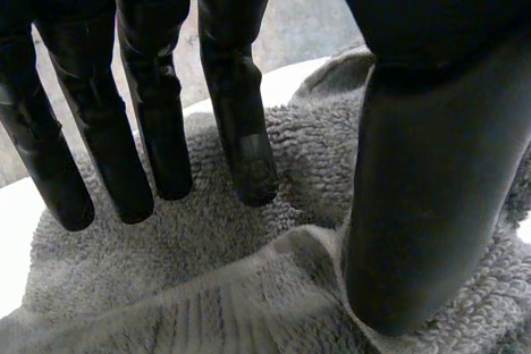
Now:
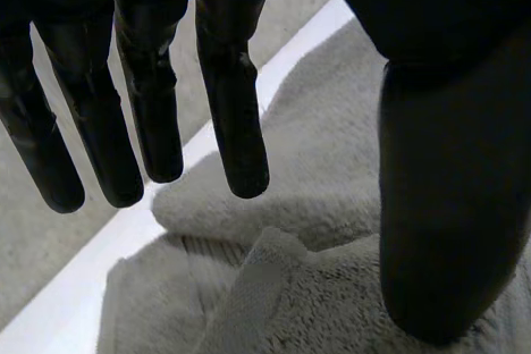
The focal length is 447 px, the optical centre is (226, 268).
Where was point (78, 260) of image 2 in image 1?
out of view
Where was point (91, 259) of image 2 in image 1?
out of view
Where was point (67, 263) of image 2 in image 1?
out of view
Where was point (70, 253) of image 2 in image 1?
out of view
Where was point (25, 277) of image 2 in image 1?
out of view
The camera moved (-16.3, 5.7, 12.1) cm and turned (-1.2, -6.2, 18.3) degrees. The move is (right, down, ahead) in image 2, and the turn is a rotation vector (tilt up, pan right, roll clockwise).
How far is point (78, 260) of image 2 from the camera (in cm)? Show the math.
Match in image 1: out of view, so can't triangulate
Depth ≈ 48.8 cm
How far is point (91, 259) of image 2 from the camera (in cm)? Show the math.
Match in image 1: out of view, so can't triangulate
Depth ≈ 46.7 cm
